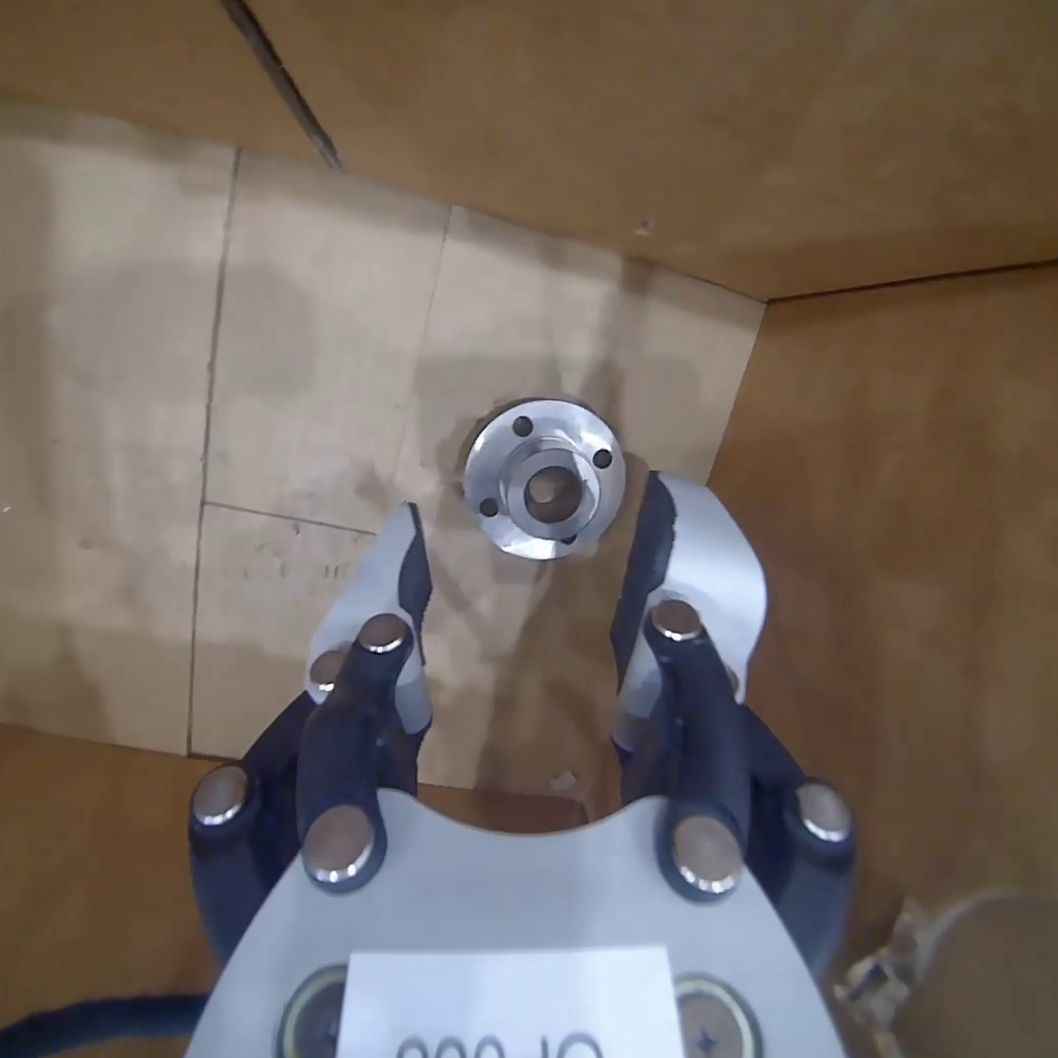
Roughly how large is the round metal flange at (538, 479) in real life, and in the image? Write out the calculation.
True size: about 5.3 cm
Opposite edges: (463, 479), (624, 479)
Size in the image = 624 - 463 = 161 px
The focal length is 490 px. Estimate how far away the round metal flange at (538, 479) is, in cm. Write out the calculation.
Distance = focal length * true size / size in the image = 490 * 5.3 / 161 = 16.1 cm
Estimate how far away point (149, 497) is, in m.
0.16
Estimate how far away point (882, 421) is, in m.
0.11
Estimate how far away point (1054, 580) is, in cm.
7.1
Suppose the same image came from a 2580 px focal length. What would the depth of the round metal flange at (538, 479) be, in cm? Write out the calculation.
Distance = focal length * true size / size in the image = 2580 * 5.3 / 161 = 84.9 cm
